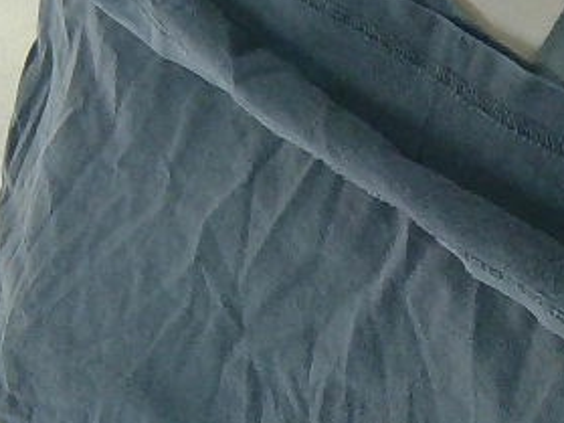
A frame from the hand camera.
From this vantage point, how far off is the surface at (409, 183)?
A: 35.8 cm
B: 73.9 cm
A
At what distance from the camera does the surface at (253, 193) appear?
A: 85.9 cm
B: 44.2 cm
B
Tell me the distance from the viewpoint to the surface at (1, 17).
A: 37.6 cm
B: 59.8 cm
B
What's the camera's distance to the surface at (186, 57)?
A: 68.9 cm
B: 158.0 cm
C: 45.5 cm
D: 104.3 cm
C
Is it more than 30 cm from the camera to the surface at (269, 217)?
A: Yes
B: No
A
Give me the depth of the surface at (87, 296).
A: 114.8 cm
B: 52.9 cm
C: 248.8 cm
D: 539.3 cm
B
Estimate the true distance between the surface at (87, 296) and the surface at (1, 17).
A: 18.8 cm
B: 38.9 cm
A
